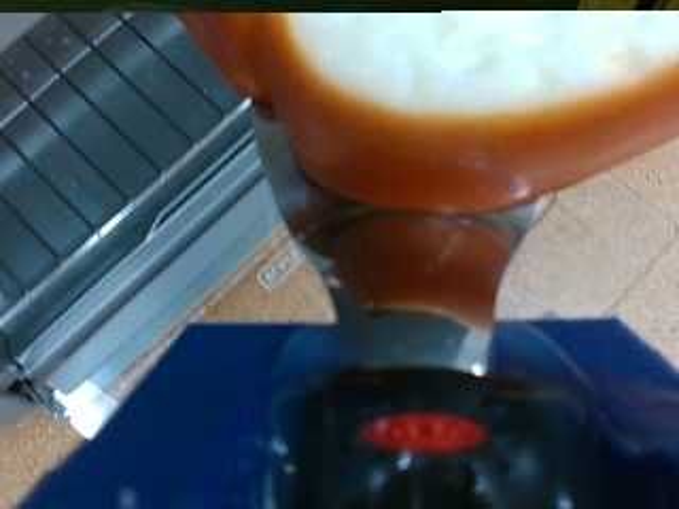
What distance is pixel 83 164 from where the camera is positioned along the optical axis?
0.884ft

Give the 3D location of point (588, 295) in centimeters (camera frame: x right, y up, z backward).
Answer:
(14.1, -2.5, -38.7)

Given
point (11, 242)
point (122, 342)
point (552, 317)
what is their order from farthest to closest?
point (552, 317) > point (122, 342) > point (11, 242)

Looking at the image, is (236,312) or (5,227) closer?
(5,227)

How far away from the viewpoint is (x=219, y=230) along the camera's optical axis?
1.074 ft

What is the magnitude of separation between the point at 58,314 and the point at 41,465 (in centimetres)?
12.1

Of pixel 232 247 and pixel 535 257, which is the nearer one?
pixel 232 247

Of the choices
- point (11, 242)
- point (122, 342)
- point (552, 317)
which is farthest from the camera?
point (552, 317)

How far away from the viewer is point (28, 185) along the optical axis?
0.881 ft

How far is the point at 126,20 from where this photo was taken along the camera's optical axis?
0.280m

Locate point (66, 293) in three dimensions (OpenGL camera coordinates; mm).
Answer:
(-133, -19, -307)

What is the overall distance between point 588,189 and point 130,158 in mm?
273

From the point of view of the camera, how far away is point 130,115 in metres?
0.272

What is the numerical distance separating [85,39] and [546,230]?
27.2cm

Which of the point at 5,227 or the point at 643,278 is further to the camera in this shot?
the point at 643,278

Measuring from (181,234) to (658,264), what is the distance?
0.909 feet

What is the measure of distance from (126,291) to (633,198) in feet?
0.982

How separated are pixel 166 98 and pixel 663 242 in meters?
0.297

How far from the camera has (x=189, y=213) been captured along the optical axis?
1.035 feet

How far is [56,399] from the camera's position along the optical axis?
1.026 ft

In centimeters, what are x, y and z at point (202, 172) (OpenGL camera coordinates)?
(-7.1, 3.9, -31.2)

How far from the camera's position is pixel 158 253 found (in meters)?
0.314

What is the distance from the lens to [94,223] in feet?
0.873
